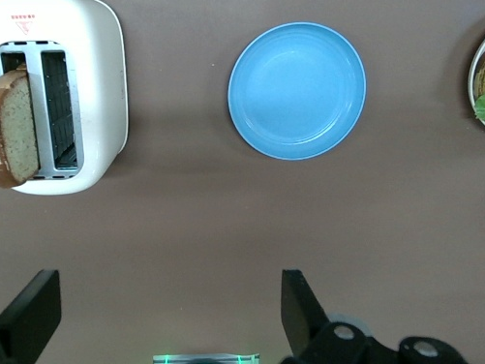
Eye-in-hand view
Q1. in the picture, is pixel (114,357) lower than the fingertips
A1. yes

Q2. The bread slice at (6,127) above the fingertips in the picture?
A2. yes

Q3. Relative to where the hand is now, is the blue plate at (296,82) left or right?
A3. right

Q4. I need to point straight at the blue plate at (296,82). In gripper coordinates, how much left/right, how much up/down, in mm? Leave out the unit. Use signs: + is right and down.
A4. 158, -106

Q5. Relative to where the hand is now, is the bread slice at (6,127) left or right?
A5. left

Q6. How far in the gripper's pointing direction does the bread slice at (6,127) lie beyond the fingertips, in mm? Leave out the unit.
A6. 184

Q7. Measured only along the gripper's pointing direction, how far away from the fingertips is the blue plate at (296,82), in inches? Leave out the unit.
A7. 15.7

